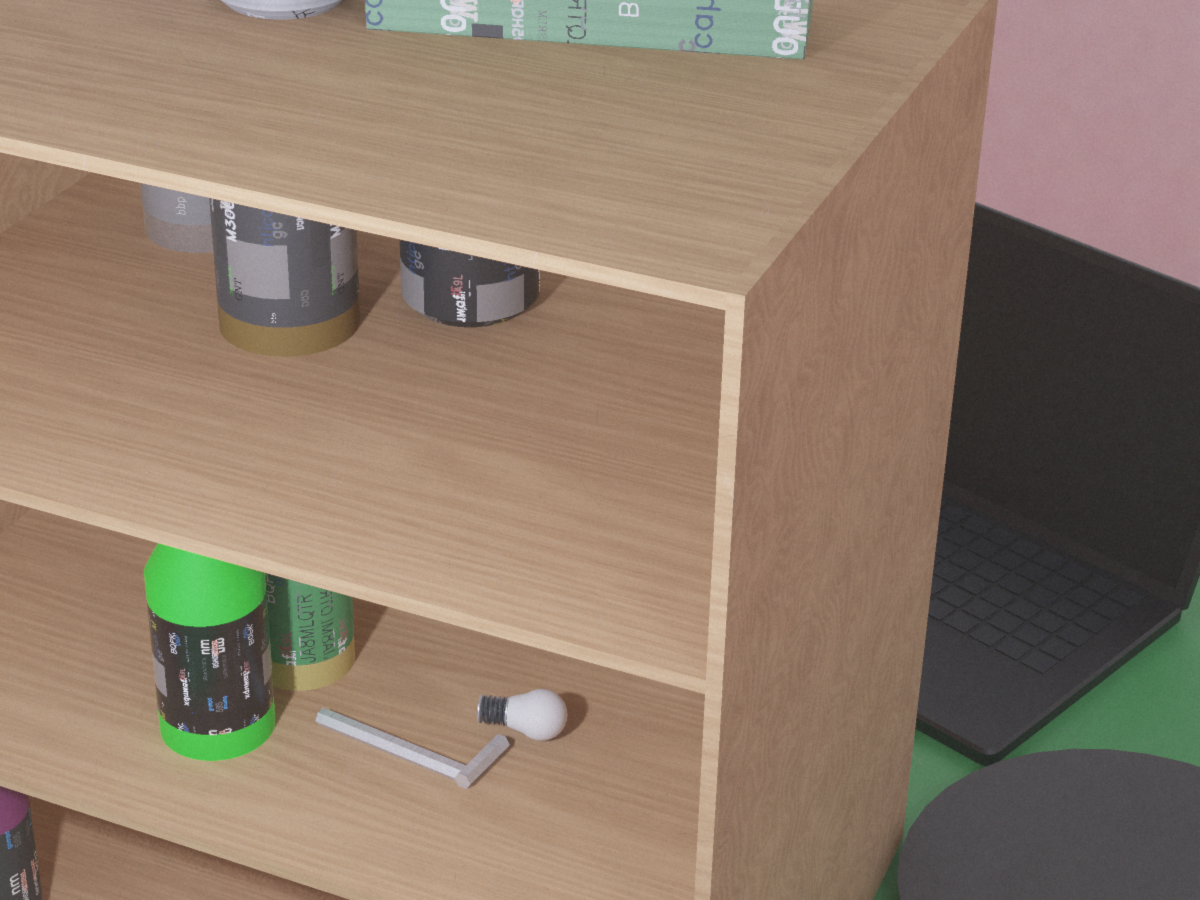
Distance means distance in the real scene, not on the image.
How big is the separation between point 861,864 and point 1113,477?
397 mm

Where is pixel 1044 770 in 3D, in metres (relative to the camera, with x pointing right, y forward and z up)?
(0.249, 1.305, -0.180)

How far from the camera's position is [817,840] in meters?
1.070

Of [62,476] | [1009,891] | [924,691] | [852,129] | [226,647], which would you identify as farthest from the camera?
[924,691]

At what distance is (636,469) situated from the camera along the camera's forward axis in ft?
3.211

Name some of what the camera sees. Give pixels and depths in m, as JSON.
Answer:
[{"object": "hex key", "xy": [415, 751], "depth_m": 1.058}]

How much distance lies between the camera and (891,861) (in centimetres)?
126.1

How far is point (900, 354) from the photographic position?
1002 mm

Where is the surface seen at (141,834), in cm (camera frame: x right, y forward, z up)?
(-24.8, 125.8, -20.8)

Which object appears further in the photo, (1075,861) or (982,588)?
(982,588)

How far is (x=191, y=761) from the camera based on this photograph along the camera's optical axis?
1.061m

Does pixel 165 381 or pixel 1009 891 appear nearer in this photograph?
pixel 165 381

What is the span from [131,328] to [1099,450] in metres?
0.671

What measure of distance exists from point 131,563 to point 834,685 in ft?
1.261

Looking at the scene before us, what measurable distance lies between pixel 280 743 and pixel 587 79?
1.148ft

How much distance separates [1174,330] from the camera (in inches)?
56.70

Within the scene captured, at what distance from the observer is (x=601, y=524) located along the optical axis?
3.093 feet

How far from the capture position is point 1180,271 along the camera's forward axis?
3.634m
